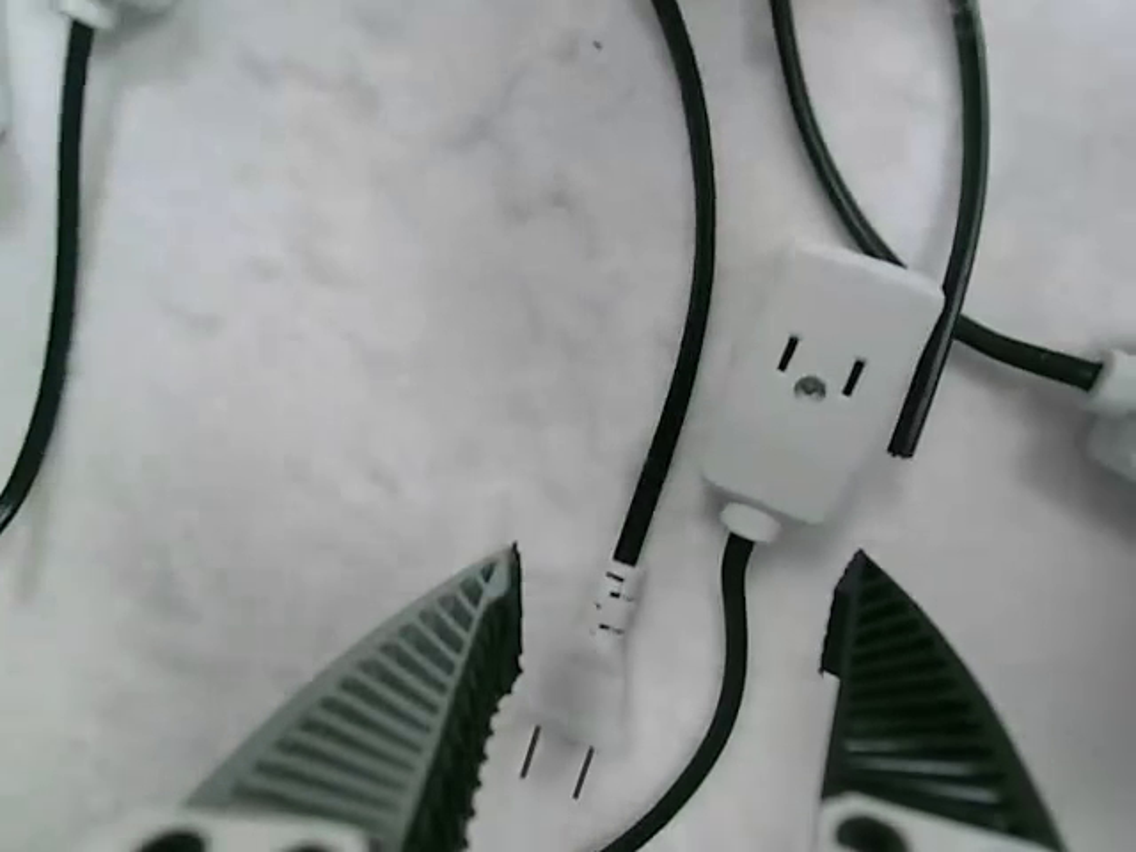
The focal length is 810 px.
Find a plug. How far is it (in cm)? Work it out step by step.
Location: (822, 368)
Opposite edges: (749, 539), (867, 257)
Size in the image = √((867 − 749)² + (539 − 257)²) = 306 px
Physical size ≈ 5.6 cm
Depth = focal length × physical size ÷ size in the image = 810 × 5.6 ÷ 306 = 14.8 cm
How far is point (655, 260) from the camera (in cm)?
15.2
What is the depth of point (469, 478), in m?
0.17
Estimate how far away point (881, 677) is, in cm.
9.6
